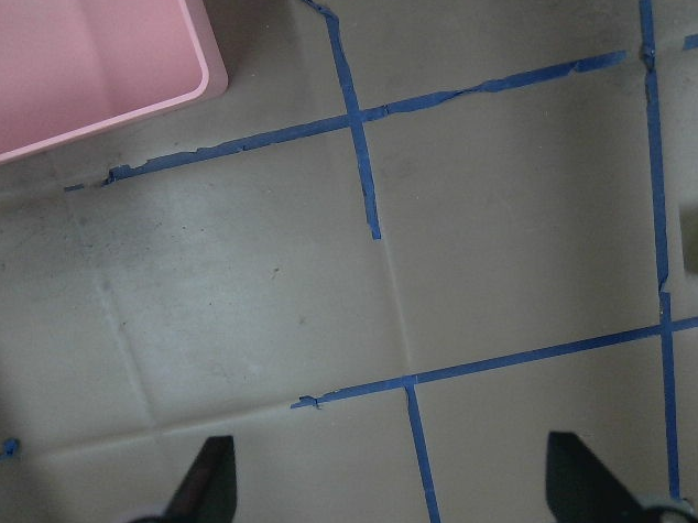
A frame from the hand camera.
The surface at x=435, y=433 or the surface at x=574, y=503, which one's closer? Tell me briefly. Closer: the surface at x=574, y=503
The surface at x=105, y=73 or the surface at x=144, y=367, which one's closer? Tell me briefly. Closer: the surface at x=105, y=73
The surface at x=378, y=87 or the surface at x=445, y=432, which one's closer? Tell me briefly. Closer: the surface at x=378, y=87
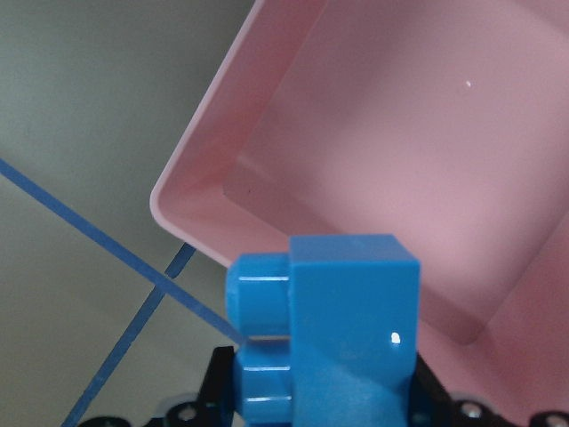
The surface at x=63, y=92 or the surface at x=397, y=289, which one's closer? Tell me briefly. Closer: the surface at x=397, y=289
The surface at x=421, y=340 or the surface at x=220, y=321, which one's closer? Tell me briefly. Closer: the surface at x=421, y=340
